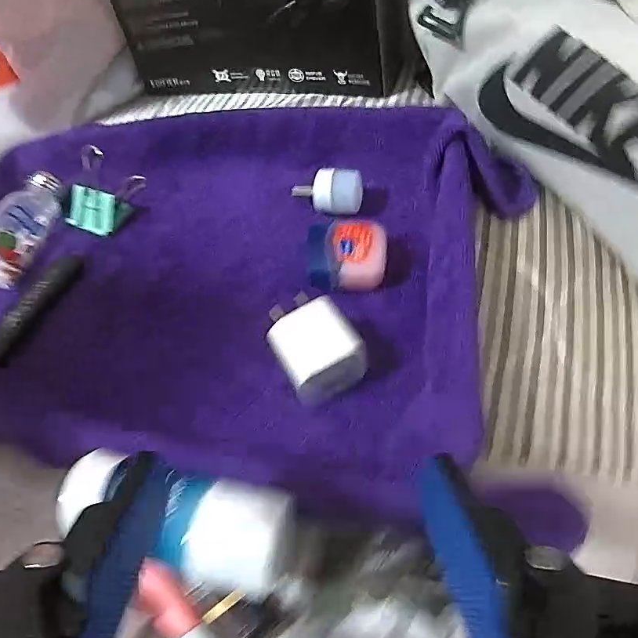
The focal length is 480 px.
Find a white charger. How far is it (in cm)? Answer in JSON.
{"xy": [313, 339], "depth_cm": 18.3}
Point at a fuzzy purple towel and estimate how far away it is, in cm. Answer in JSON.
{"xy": [156, 357], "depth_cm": 22.2}
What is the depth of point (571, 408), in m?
0.180
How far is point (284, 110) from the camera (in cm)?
25.9
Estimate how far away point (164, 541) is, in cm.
13.9
